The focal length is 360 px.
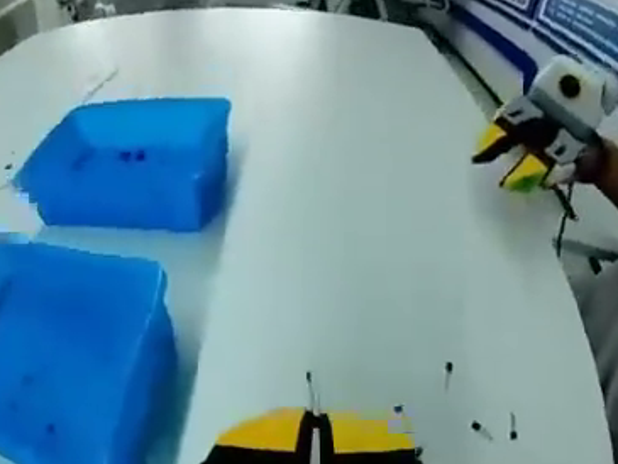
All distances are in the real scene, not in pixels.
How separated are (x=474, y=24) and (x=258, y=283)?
131.94 inches

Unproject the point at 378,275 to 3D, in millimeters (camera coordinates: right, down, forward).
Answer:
(49, 30, 248)

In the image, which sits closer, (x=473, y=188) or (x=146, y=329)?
(x=146, y=329)

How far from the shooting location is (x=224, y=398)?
17.9 centimetres

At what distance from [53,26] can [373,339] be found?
14.143 ft

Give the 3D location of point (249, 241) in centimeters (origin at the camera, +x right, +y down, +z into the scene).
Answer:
(-4.3, 0.7, 25.8)

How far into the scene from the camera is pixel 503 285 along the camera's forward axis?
25.3 centimetres

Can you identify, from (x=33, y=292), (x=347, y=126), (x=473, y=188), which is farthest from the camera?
(x=347, y=126)

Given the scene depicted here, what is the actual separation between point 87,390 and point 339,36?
69.9cm

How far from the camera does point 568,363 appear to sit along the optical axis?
0.679ft

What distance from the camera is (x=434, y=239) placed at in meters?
0.277

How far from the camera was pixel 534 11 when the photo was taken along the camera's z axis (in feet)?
5.482

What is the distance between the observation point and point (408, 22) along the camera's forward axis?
3238 mm

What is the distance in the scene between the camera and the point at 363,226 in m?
0.279

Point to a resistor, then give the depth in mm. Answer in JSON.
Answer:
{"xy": [309, 390], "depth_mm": 188}

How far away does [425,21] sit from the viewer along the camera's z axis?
10.631 ft

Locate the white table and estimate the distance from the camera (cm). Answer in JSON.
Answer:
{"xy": [364, 166], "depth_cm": 33.2}

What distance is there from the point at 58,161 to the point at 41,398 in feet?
0.688

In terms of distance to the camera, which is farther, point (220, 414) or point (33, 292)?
point (33, 292)
